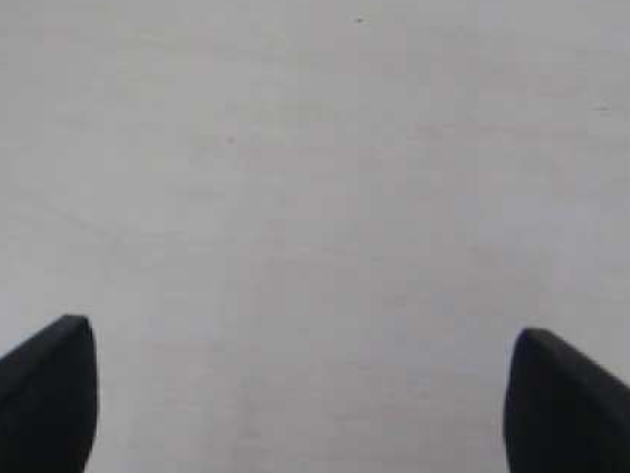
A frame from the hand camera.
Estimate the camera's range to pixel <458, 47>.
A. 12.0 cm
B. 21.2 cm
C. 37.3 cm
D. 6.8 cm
C

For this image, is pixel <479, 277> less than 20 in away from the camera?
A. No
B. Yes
B

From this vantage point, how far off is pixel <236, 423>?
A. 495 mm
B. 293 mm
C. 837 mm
B

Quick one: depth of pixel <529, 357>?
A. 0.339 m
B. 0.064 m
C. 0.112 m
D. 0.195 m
C

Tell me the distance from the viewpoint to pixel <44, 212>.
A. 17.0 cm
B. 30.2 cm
B

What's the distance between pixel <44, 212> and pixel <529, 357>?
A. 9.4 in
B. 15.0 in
A

